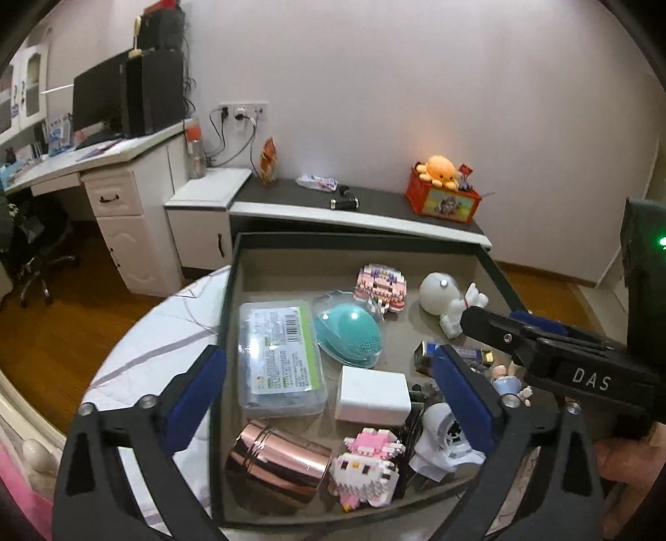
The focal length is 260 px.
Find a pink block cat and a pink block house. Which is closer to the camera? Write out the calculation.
Pink block cat: at (366, 468), depth ≈ 11.8 cm
Pink block house: at (381, 287), depth ≈ 24.2 cm
Depths: 11.8 < 24.2
Closer to the camera: pink block cat
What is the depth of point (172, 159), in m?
0.876
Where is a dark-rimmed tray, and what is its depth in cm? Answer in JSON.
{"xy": [233, 266], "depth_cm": 20.4}
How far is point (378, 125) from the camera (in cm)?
104.4
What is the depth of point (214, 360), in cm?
9.7
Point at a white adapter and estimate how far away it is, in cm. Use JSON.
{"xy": [373, 393], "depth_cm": 15.7}
